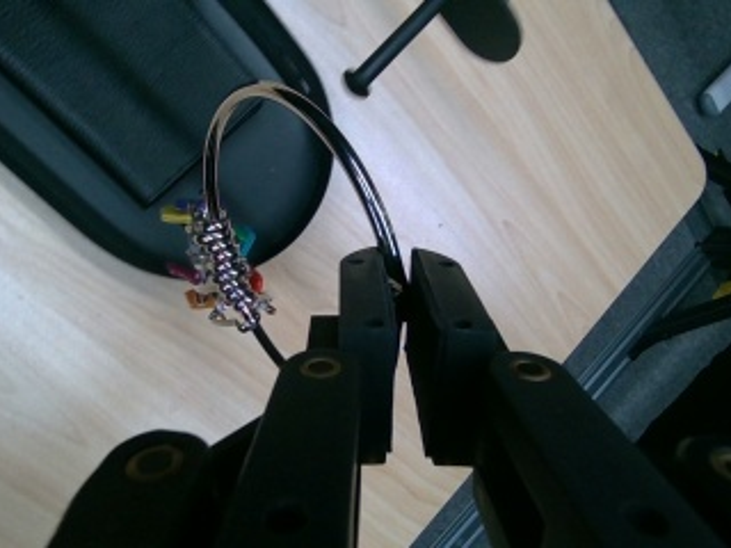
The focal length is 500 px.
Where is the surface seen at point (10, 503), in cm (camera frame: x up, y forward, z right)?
(-13.2, 28.0, -20.5)

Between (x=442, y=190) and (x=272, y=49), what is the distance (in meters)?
0.14

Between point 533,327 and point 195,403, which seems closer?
point 195,403

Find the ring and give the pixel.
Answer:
(334,142)

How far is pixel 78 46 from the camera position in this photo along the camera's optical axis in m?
0.26

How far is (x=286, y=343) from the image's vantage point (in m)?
0.32

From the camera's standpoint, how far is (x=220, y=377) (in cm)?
31.1

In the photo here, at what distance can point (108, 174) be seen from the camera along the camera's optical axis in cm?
27.5

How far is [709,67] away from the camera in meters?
1.29

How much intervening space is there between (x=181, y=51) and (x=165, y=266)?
12.3 centimetres

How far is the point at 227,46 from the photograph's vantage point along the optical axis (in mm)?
286

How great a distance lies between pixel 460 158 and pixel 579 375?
1.07m

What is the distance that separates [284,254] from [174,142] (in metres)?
0.09

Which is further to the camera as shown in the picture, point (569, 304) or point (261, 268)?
point (569, 304)

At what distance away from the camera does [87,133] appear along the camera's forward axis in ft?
0.88

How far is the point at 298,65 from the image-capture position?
29.6 centimetres

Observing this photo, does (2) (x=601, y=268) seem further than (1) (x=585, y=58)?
Yes

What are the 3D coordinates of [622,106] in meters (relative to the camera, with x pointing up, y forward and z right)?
(0.131, 0.389, 0.200)
